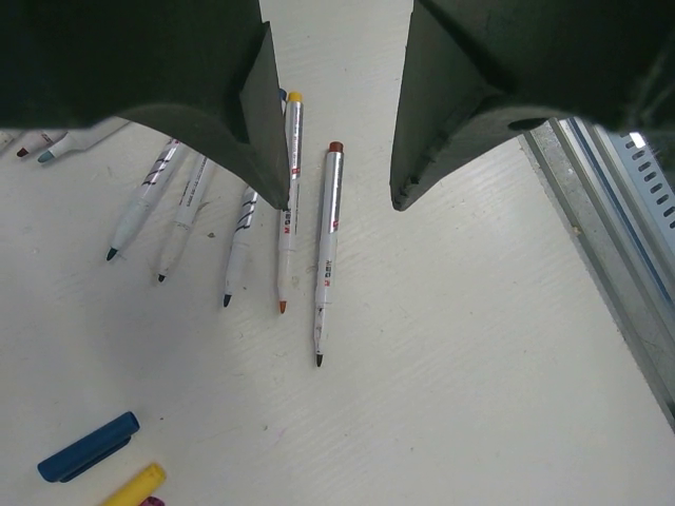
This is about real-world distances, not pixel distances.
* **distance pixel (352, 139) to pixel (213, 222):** 10.4 centimetres
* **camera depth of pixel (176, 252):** 22.4 centimetres
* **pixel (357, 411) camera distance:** 23.8 centimetres
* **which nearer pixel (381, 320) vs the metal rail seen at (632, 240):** Pixel (381, 320)
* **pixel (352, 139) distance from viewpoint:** 26.8 centimetres
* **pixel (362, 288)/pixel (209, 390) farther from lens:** Pixel (362, 288)
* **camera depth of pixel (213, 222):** 23.5 centimetres
